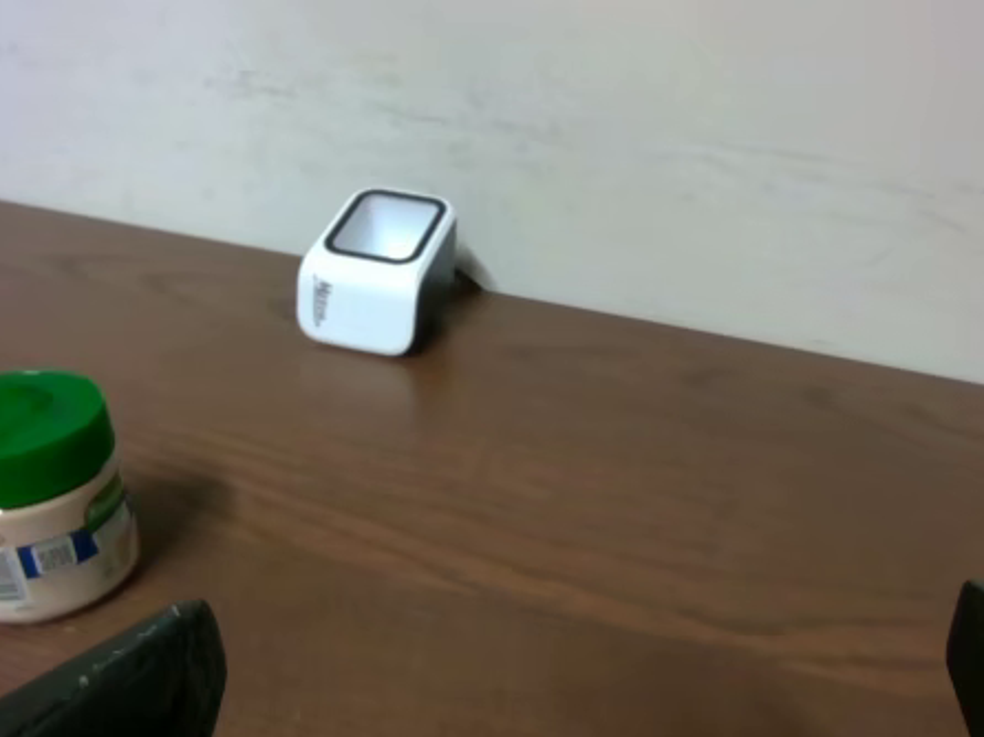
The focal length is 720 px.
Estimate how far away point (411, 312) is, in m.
0.49
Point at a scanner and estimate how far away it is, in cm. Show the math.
Pixel: (378, 270)
Endpoints: (302, 260), (453, 282)
Apparent size = sqrt((453 - 302)^2 + (282 - 260)^2) = 153 px
Actual size: about 11.0 cm
Depth = focal length * actual size / apparent size = 720 * 11.0 / 153 = 51.8 cm
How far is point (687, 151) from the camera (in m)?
0.55
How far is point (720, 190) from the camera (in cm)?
55.9
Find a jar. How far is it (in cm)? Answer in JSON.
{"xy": [14, 490], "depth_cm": 25.5}
